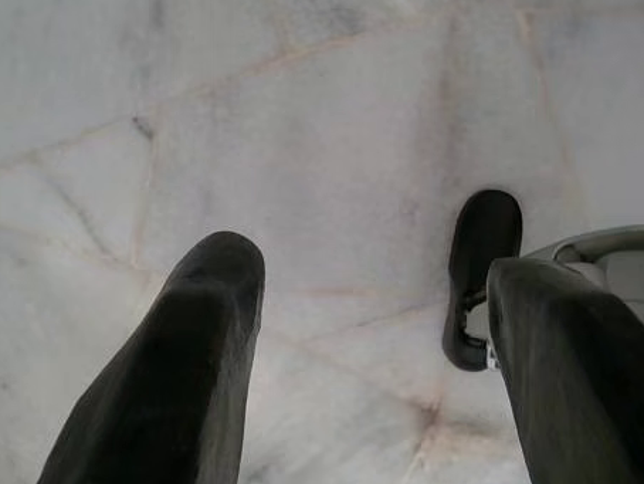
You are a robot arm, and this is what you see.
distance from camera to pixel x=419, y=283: 25.2 inches.
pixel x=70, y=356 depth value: 27.5 inches.
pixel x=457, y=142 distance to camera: 24.4 inches.
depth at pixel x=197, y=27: 25.2 inches.
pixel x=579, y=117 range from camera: 23.7 inches.
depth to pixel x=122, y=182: 26.3 inches.
